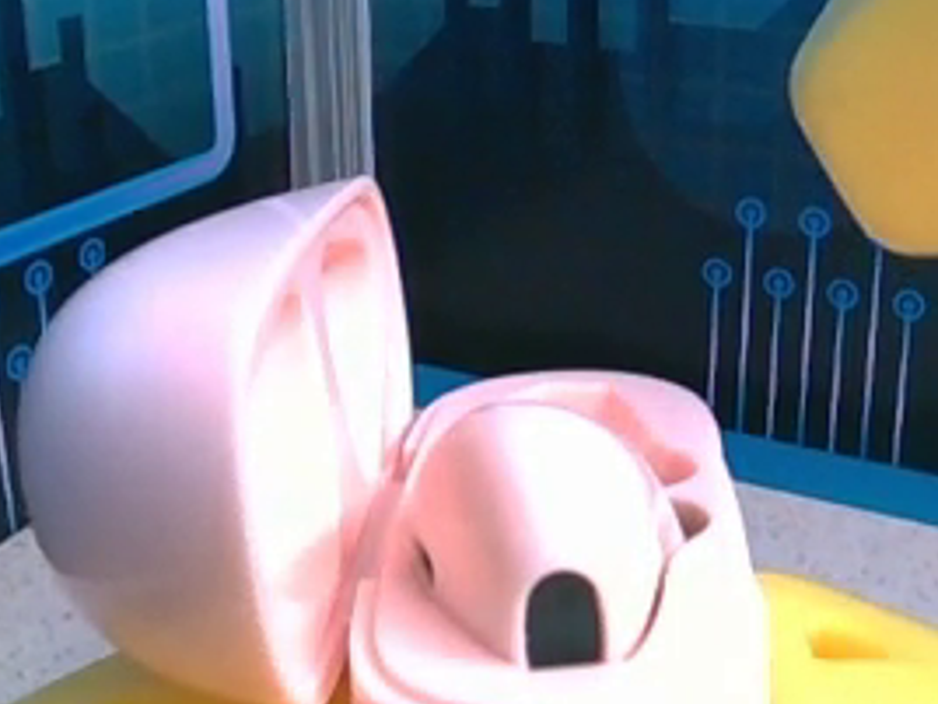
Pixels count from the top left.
how far away is the lid seen at (x=215, y=415) from the camera in this shot -> Roughly 2 in.
what is distance of the pink case seen at (x=246, y=502) to the camera -> 2 in from the camera.
Would the pale pink earbud seen at (x=540, y=523) make it through a 1 in-wide passage? -> Yes.
